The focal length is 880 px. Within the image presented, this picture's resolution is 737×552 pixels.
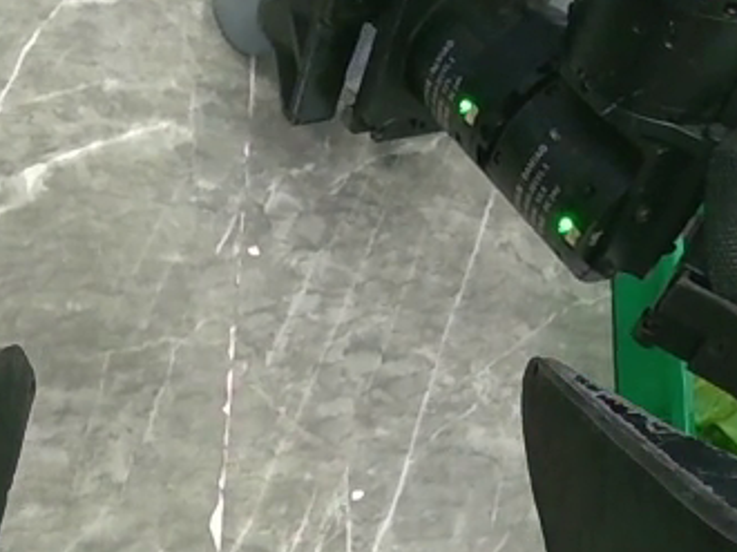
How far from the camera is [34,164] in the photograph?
39.1 centimetres

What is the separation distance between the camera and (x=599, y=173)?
0.275 meters

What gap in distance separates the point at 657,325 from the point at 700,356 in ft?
0.049

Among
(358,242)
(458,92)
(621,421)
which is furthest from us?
(358,242)

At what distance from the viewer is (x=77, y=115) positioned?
0.410m

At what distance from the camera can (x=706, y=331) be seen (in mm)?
263

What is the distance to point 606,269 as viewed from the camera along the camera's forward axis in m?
0.294

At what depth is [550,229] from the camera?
0.953 ft

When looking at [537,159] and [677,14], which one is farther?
[537,159]

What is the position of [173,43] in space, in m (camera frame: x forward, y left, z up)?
(0.454, 0.103, 0.123)

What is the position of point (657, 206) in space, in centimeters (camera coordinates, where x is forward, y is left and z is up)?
(27.7, -8.9, 2.1)

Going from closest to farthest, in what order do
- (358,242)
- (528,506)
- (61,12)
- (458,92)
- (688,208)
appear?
(688,208), (458,92), (61,12), (358,242), (528,506)

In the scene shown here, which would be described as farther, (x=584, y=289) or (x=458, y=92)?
(x=584, y=289)

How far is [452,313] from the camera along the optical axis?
0.549 metres

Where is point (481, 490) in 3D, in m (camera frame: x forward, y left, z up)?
(0.535, -0.068, -0.130)

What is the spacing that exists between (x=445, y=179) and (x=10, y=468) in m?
0.454

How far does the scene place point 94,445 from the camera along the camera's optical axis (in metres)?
0.385

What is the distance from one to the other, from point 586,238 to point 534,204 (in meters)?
0.022

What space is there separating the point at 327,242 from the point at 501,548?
0.707 ft

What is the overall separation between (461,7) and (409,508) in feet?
0.955

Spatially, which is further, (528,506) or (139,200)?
(528,506)

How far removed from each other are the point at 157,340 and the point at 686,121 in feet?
0.857

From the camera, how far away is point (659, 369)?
60.9cm
